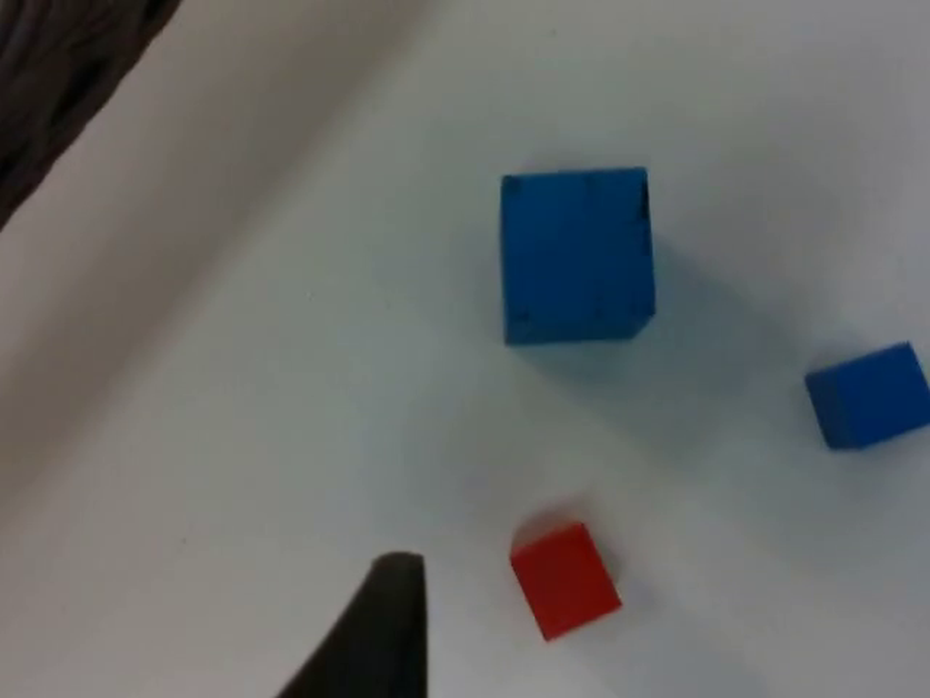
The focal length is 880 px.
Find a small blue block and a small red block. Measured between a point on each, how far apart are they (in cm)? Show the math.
Small blue block: at (871, 394), depth ≈ 30.2 cm
Small red block: at (565, 580), depth ≈ 29.5 cm
Offset across the image ≈ 12.1 cm
Depth offset = 30.2 - 29.5 = 0.7 cm
Distance = sqrt(offset across the image^2 + depth offset^2) = sqrt(12.1^2 + 0.7^2) = 12.1 cm
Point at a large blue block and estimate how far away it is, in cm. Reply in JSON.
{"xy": [577, 255], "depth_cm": 28.8}
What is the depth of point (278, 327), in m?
0.338
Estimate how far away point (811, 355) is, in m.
0.333
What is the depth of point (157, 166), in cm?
34.9
